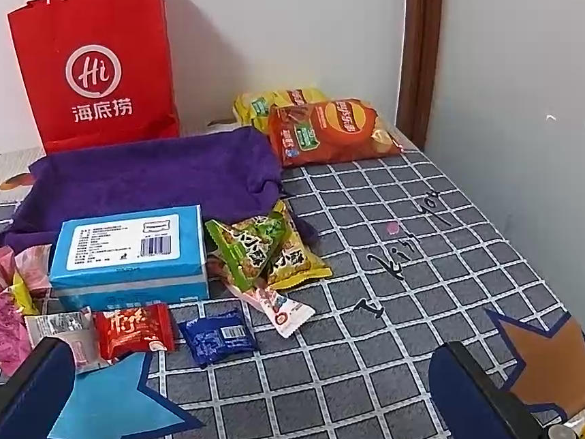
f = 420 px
**If the red packet at pixel (x=139, y=329) were nudged toward the picture's centre line, which way would it travel, right or left?**
right

**Measuring sideways from the red bag at pixel (x=94, y=58), which edge of the frame, right or left, could a ruler reach only in the longest distance?**
right

